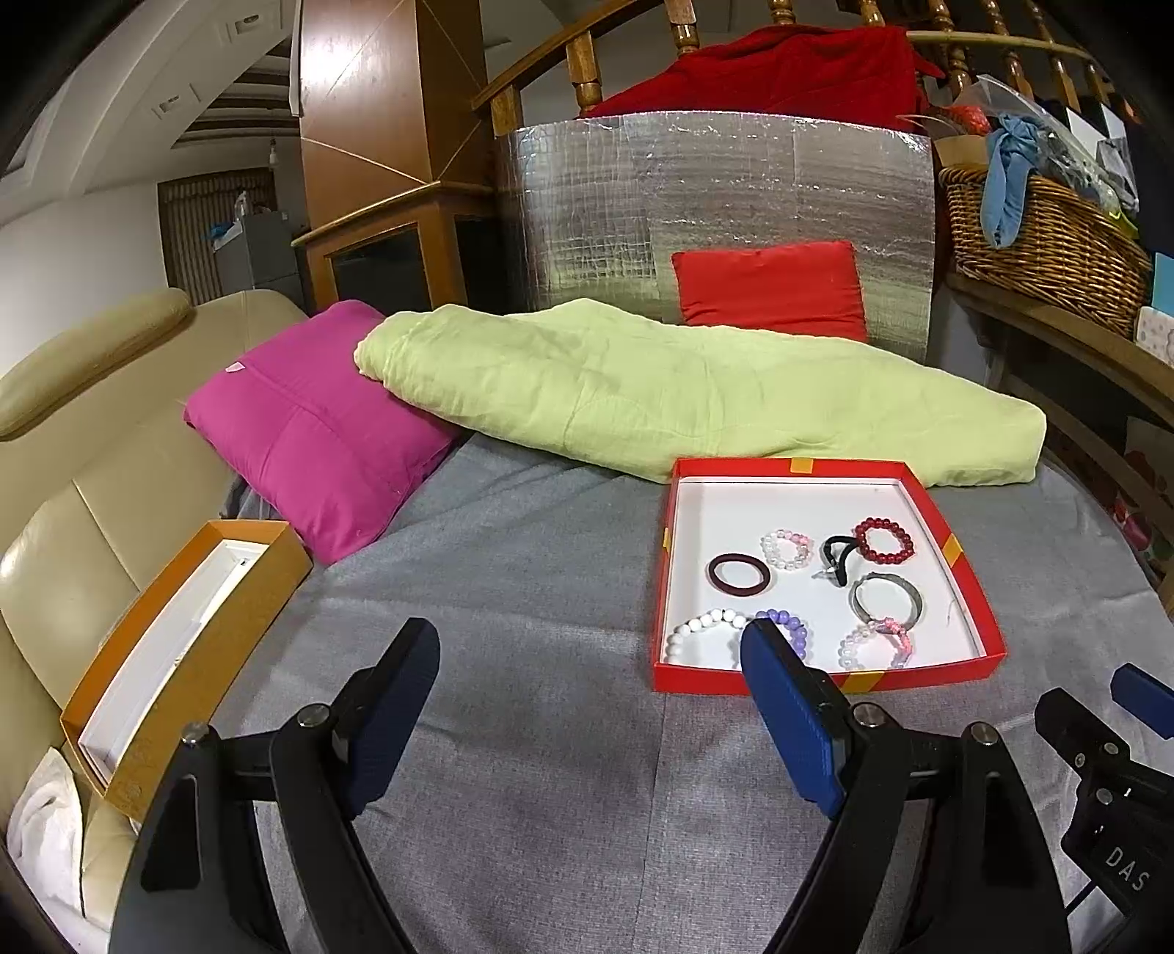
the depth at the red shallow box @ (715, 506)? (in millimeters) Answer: 434 millimeters
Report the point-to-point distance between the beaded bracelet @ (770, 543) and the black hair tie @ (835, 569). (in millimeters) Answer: 69 millimeters
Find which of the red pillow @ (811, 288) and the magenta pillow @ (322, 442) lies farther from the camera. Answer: The red pillow
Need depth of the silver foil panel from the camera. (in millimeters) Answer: 862 millimeters
